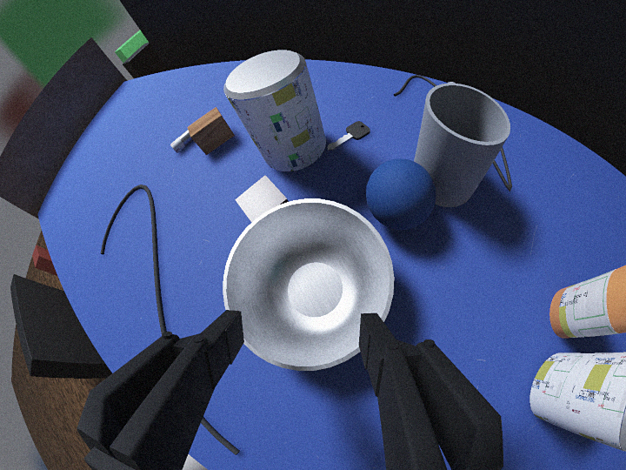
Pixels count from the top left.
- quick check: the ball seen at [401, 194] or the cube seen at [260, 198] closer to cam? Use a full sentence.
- The nearer to the camera, of the ball seen at [401, 194] and the cube seen at [260, 198], is the ball.
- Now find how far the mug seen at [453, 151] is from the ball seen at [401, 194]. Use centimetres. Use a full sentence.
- The direct distance between the ball seen at [401, 194] and the mug seen at [453, 151] works out to 5.0 centimetres.
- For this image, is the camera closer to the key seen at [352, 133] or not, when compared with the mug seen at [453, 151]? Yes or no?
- no
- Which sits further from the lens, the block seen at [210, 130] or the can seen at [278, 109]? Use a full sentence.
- Comparing the block seen at [210, 130] and the can seen at [278, 109], the more distant object is the block.
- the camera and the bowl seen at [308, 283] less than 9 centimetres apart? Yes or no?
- no
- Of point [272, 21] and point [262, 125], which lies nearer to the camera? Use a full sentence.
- Measured from the camera, the closer of point [272, 21] and point [262, 125] is point [262, 125].
